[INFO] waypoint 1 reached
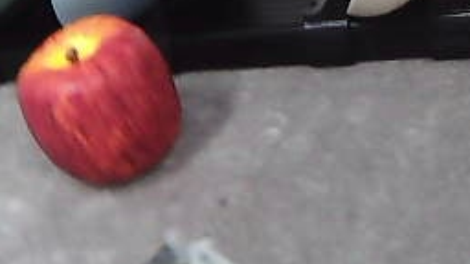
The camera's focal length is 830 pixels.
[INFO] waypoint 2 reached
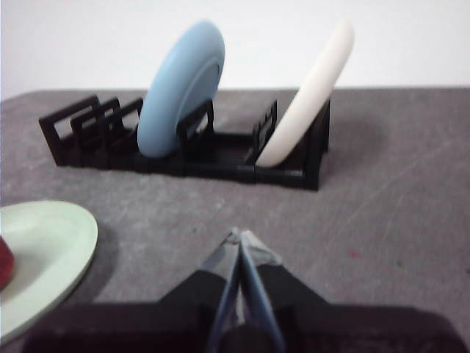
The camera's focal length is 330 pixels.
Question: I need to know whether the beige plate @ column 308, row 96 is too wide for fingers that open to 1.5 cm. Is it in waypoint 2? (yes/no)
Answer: Yes.

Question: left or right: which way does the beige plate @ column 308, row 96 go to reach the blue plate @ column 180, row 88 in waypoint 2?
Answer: Left.

